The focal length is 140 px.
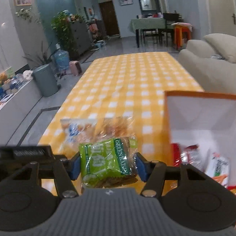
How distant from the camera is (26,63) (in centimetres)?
154.8

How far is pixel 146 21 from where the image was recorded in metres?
2.434

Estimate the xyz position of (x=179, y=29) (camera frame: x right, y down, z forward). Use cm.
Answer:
(122.1, -171.1, 203.0)

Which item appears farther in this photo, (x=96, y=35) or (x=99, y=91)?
(x=96, y=35)

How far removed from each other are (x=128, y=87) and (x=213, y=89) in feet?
1.593

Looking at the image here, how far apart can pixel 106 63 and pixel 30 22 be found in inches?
75.59

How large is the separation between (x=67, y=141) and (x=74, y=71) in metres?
1.877

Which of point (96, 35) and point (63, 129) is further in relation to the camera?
point (96, 35)

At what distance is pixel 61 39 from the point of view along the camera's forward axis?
2354mm

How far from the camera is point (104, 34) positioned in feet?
15.288

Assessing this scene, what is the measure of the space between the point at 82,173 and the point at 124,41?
4.468m

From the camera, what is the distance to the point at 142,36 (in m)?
3.421

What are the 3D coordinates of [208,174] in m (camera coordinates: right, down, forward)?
(0.168, 0.100, 0.192)

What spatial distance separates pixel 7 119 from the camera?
1.044 meters

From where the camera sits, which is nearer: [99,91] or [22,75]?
[99,91]

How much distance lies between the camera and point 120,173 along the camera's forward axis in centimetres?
10.4

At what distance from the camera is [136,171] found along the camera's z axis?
107mm
